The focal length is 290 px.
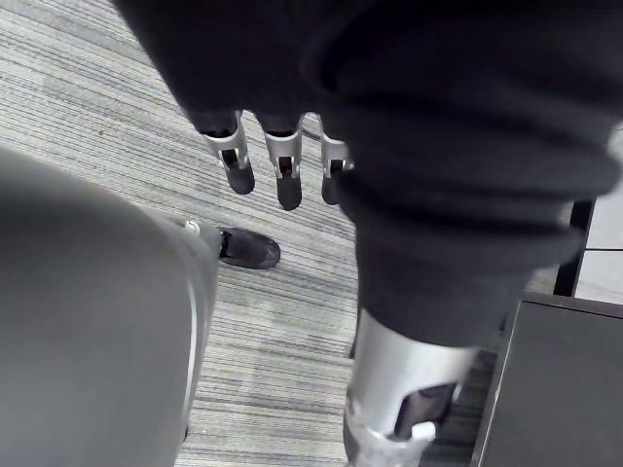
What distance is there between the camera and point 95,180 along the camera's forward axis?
1.472 ft

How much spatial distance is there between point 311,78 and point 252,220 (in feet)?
1.518

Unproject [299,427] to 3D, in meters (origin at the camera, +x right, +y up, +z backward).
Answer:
(-0.040, -0.341, -0.551)

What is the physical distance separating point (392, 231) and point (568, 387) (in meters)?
0.476

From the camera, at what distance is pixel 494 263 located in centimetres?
6.0

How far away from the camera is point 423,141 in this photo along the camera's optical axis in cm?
5.4

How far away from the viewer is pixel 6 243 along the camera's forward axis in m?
0.074

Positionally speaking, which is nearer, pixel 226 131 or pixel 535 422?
pixel 226 131

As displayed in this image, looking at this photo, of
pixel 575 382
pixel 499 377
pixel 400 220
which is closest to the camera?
pixel 400 220

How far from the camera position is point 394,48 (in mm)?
51

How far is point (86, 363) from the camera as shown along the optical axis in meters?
0.120

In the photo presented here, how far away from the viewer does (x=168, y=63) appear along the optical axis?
0.237 feet

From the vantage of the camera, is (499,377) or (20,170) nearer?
(20,170)

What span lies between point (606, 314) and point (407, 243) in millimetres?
457

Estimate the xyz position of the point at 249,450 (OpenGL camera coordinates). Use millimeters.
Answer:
(-127, -367, -526)

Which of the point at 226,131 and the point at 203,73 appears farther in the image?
the point at 226,131

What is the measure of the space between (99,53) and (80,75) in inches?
1.78

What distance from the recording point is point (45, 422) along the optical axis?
4.08 inches

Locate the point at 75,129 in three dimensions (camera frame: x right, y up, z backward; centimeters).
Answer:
(-36.9, 17.1, -44.3)

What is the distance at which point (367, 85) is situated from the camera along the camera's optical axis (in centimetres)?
5.7

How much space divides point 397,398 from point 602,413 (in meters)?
0.433

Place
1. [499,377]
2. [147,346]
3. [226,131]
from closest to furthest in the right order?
1. [226,131]
2. [147,346]
3. [499,377]

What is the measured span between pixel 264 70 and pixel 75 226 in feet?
0.253
